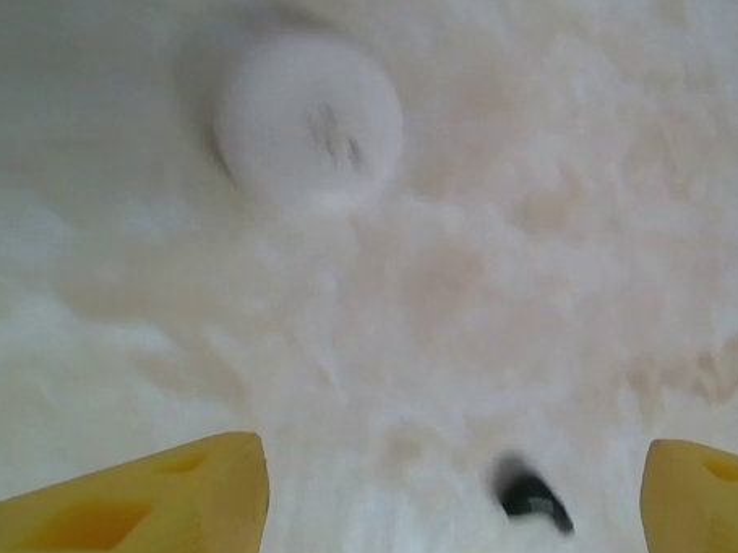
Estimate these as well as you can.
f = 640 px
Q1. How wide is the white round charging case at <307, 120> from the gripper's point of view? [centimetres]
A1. 4.7 centimetres

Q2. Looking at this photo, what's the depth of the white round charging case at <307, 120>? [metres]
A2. 0.160 metres

